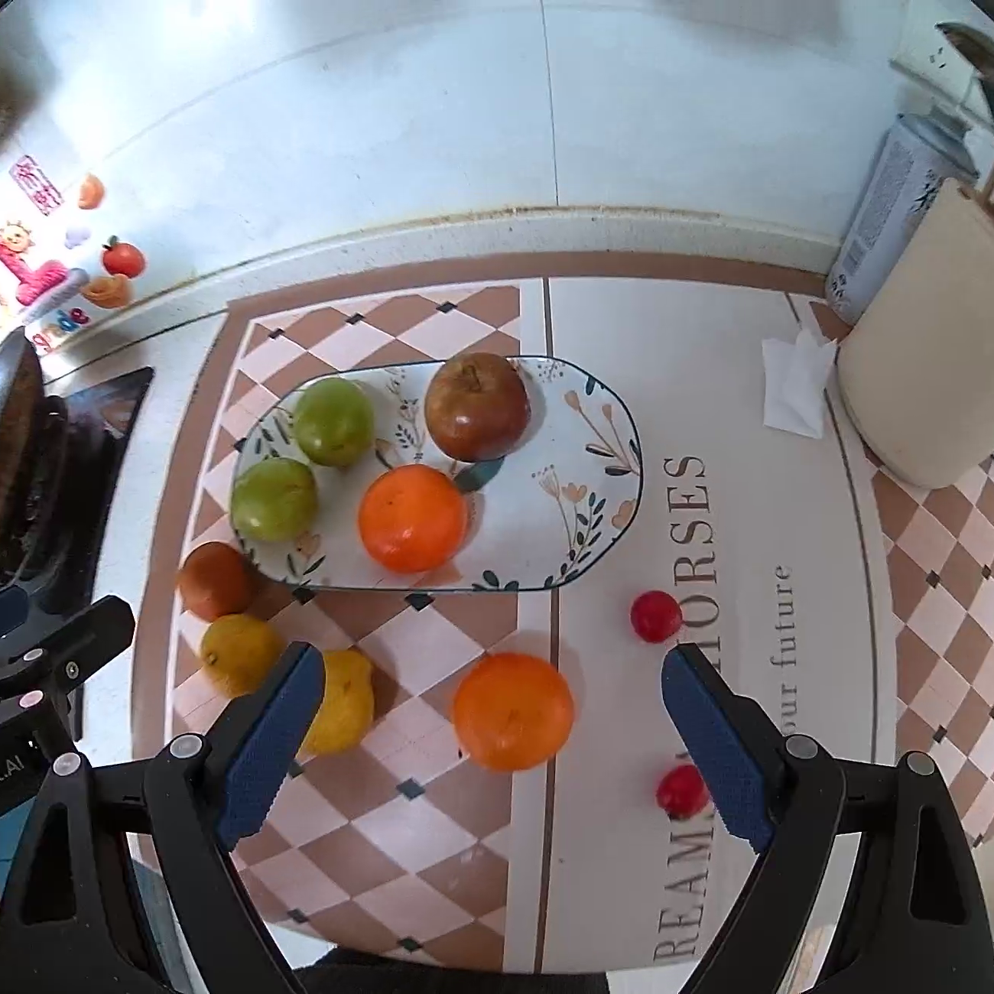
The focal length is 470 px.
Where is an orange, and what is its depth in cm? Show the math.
Pixel: (413, 517)
Opposite edges: (372, 560), (452, 480)
Apparent size = √((452 − 372)² + (560 − 480)²) = 113 px
Physical size ≈ 6.2 cm
Distance from the camera = focal length × physical size / apparent size = 470 × 6.2 / 113 = 25.8 cm
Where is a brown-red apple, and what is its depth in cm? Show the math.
Pixel: (478, 406)
Opposite edges: (469, 352), (485, 461)
Apparent size = √((485 − 469)² + (461 − 352)²) = 110 px
Physical size ≈ 6.6 cm
Distance from the camera = focal length × physical size / apparent size = 470 × 6.6 / 110 = 28.2 cm
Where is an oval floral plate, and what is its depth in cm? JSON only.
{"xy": [572, 490], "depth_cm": 28.9}
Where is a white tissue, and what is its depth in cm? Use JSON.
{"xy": [794, 379], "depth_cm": 28.5}
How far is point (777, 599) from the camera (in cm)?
25.7
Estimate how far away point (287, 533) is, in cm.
27.6
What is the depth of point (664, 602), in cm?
24.7
